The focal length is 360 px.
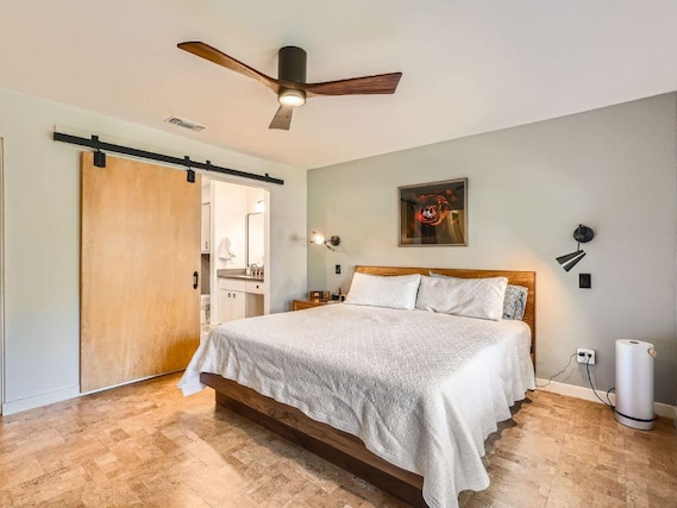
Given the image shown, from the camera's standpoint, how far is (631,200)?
2812 mm

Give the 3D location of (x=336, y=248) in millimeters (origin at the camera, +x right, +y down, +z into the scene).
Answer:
(-36, -78, 4734)

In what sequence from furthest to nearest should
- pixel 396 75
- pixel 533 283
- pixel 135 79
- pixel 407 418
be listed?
pixel 533 283, pixel 135 79, pixel 396 75, pixel 407 418

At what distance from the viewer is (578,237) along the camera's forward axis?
2.97m

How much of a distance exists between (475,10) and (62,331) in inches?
143

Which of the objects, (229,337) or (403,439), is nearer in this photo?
(403,439)

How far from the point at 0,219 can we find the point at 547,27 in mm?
3784

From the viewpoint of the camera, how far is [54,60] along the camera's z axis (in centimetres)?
220

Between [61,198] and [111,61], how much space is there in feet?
4.32

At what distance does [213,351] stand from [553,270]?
9.60 ft

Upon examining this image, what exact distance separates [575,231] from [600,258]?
0.28 m

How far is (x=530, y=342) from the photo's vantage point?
3042mm

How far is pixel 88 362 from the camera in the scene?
302 cm

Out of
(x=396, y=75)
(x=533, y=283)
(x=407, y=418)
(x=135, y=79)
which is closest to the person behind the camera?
(x=407, y=418)

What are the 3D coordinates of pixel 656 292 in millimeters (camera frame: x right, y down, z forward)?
(2384, 286, 2722)

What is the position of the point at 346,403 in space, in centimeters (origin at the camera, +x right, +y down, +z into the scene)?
(4, 78, 187)

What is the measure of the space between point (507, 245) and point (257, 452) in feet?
9.00

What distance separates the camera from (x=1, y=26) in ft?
6.15

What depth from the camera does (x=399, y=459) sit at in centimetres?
163

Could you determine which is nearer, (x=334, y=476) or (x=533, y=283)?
(x=334, y=476)

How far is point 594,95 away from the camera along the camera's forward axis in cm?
272

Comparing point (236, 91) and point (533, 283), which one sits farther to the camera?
point (533, 283)

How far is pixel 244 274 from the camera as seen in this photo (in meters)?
6.07
